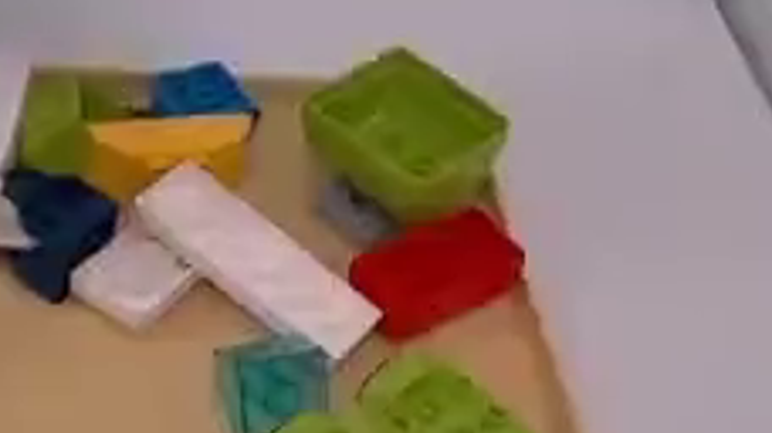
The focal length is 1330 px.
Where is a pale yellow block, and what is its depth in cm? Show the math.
Position in the image: (130, 150)
Endpoints: (88, 162), (244, 153)
Span in pixels = sqrt((244 - 88)^2 + (162 - 153)^2) = 156 px
True span ≈ 6.0 cm
Distance from the camera = focal length * true span / span in pixels = 1330 * 6.0 / 156 = 51.2 cm
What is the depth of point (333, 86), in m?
0.53
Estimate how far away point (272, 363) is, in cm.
46.3
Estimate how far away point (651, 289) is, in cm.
56.5
